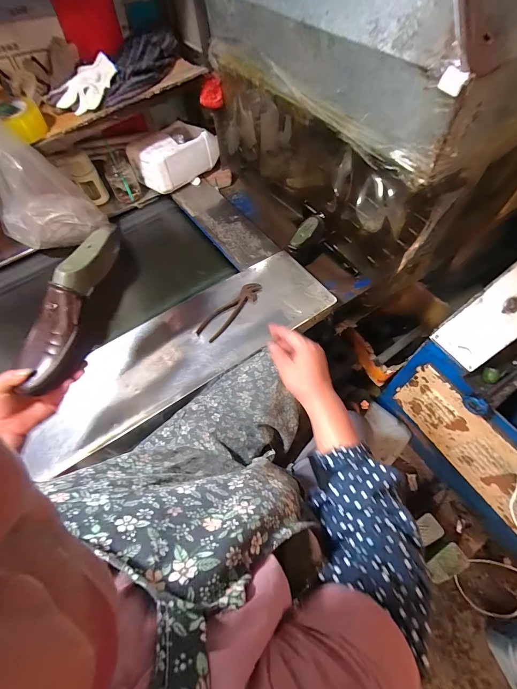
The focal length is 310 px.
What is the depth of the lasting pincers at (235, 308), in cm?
74.9
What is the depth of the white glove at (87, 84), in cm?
74.6
